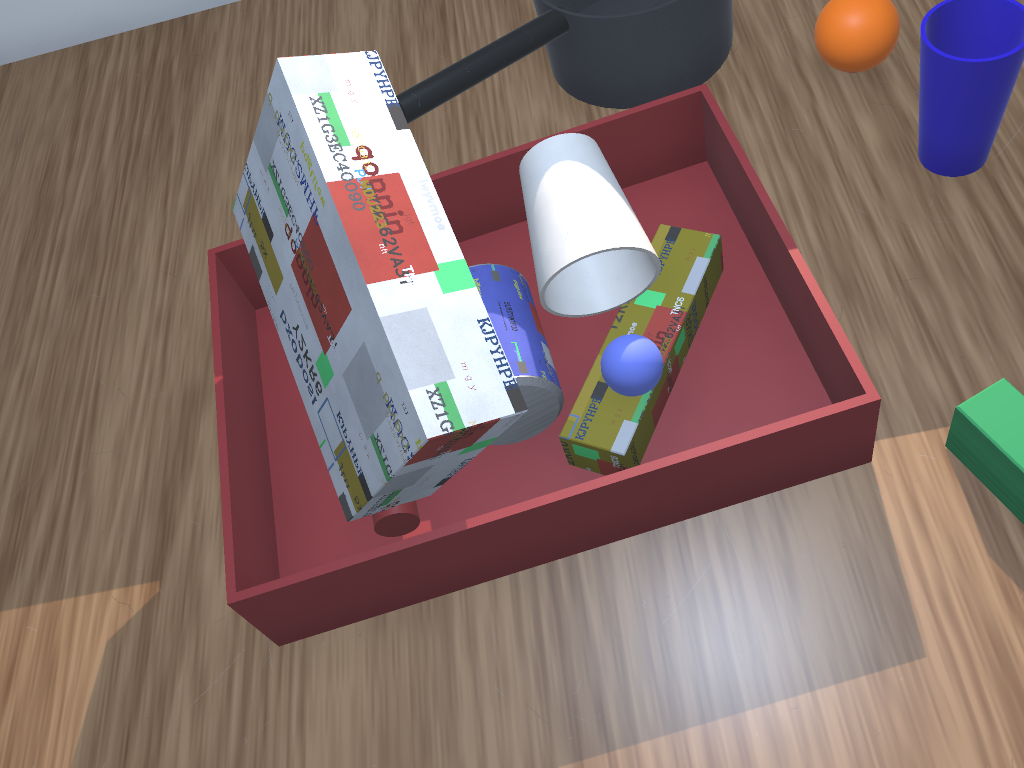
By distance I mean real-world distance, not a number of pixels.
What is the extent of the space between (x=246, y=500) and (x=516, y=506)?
0.19 metres

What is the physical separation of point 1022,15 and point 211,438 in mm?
644

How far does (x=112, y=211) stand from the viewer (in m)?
0.94

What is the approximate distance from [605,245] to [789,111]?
29.2cm

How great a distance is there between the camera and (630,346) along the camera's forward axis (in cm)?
61.7

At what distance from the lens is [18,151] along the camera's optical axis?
1.02 meters

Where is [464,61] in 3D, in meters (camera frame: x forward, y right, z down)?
(0.760, -0.036, -0.247)

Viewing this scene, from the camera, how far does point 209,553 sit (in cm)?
70.0

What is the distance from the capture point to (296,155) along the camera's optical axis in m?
0.55

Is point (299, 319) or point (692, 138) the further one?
point (692, 138)

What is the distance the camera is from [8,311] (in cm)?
89.0

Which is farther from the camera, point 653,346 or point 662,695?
point 653,346

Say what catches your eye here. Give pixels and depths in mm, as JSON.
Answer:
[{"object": "ball", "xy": [631, 365], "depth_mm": 613}]

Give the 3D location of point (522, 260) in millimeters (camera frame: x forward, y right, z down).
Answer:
(783, 8, -98)

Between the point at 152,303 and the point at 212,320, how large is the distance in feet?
0.54

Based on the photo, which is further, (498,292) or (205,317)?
(205,317)

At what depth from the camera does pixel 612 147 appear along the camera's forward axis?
76.4cm

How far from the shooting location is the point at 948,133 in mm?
702
